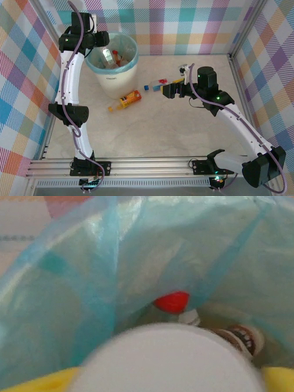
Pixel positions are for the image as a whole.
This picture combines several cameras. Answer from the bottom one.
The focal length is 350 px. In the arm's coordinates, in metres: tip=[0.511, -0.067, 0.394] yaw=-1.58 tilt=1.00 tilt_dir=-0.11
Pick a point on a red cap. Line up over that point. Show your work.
Red cap: at (172, 302)
Going straight down, the gripper lands at: (178, 385)
Offset right in the picture ≈ 0.021 m
Offset up in the picture ≈ 0.096 m
Picture right, in the arm's axes = (cos(yaw), sin(yaw)) = (cos(-1.58), sin(-1.58)) = (-0.009, -1.000)
Picture up, in the arm's axes = (-sin(yaw), cos(yaw)) = (1.000, -0.009)
Move = offset right * picture right + offset up * picture up = 0.021 * (-0.009, -1.000) + 0.096 * (1.000, -0.009) = (0.096, -0.022) m
Target = tip + move = (0.511, -0.067) + (0.096, -0.022) = (0.607, -0.089) m
Length of the move = sqrt(0.096^2 + (-0.022)^2) = 0.098 m
Lined up before moving (within 0.02 m)? 0.098 >= 0.02, so no
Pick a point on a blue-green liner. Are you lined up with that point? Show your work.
Blue-green liner: at (75, 272)
Going straight down, the gripper lands at: (178, 385)
Offset right in the picture ≈ -0.048 m
Offset up in the picture ≈ 0.081 m
Picture right, in the arm's axes = (cos(yaw), sin(yaw)) = (cos(-1.58), sin(-1.58)) = (-0.009, -1.000)
Picture up, in the arm's axes = (-sin(yaw), cos(yaw)) = (1.000, -0.009)
Move = offset right * picture right + offset up * picture up = -0.048 * (-0.009, -1.000) + 0.081 * (1.000, -0.009) = (0.081, 0.047) m
Target = tip + move = (0.511, -0.067) + (0.081, 0.047) = (0.592, -0.020) m
Length of the move = sqrt(0.081^2 + 0.047^2) = 0.094 m
Lined up (within 0.02 m)? 0.094 >= 0.02, so no
